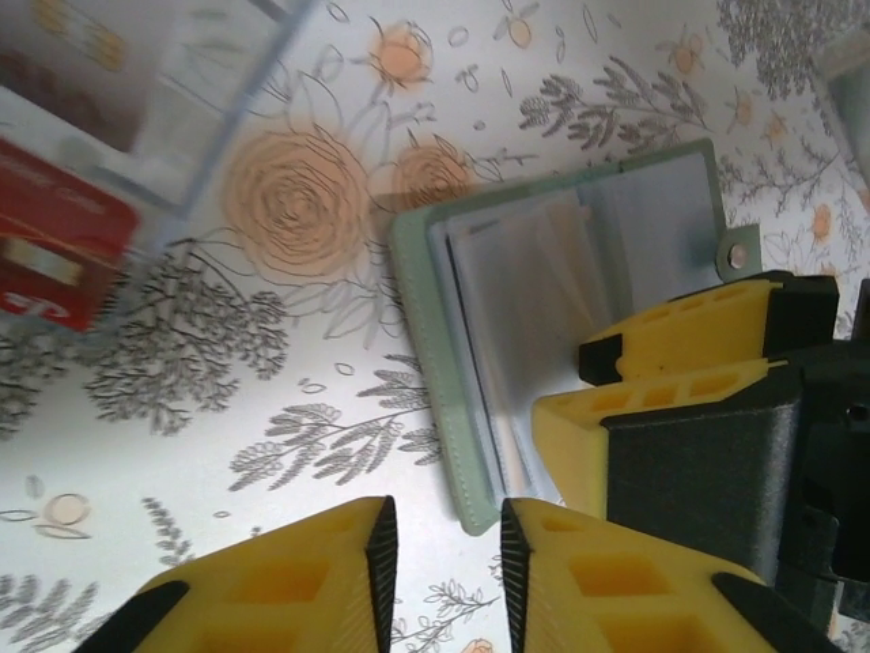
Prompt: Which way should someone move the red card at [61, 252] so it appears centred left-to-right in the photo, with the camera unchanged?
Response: right

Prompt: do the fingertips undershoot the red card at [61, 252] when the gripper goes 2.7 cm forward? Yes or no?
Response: no

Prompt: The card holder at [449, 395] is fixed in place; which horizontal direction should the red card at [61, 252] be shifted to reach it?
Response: right

